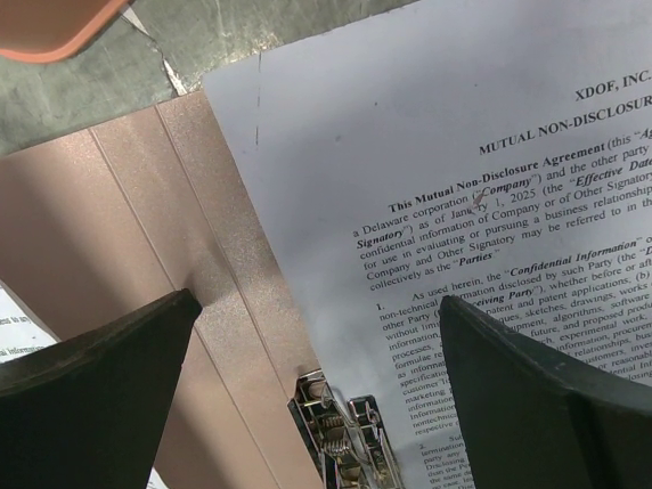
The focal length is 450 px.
Q: What's the range from the camera to the spot at pixel (479, 49)? No need to be exact.
A: Approximately 12 cm.
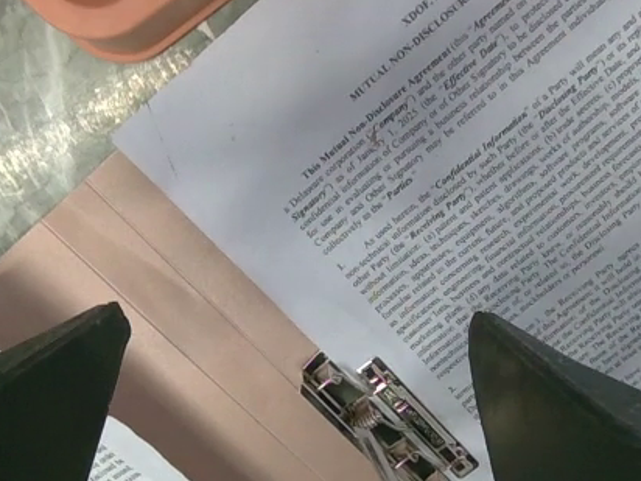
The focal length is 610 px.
Q: What's the range from the camera to the spot at pixel (25, 263)? No need to be exact.
A: Approximately 21 cm.
